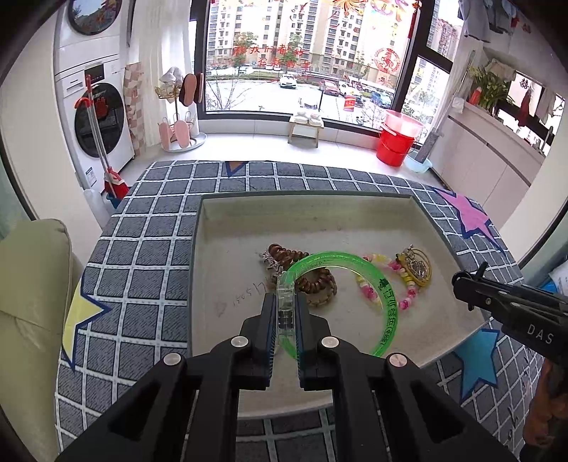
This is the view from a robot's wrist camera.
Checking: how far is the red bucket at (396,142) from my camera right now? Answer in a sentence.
The distance between the lens and the red bucket at (396,142) is 1505 millimetres.
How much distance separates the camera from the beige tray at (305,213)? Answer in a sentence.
The depth at the beige tray at (305,213) is 253 millimetres.
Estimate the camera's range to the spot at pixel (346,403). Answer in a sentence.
The camera is separated from the spot at pixel (346,403) by 46 millimetres.
